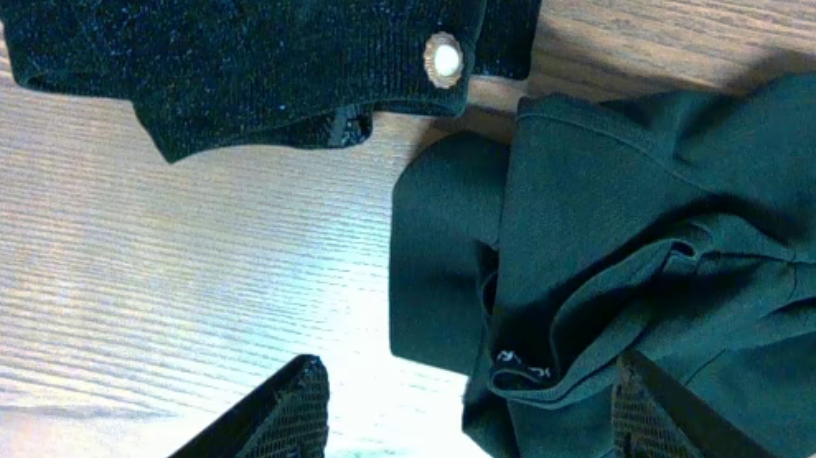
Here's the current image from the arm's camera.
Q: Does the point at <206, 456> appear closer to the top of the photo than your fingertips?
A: no
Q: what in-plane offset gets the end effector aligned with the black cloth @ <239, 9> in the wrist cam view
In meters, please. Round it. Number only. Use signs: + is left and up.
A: 0.10, 0.04
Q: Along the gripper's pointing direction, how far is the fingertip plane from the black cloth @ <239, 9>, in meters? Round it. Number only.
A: 0.19
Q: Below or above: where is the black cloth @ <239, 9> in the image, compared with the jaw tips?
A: above
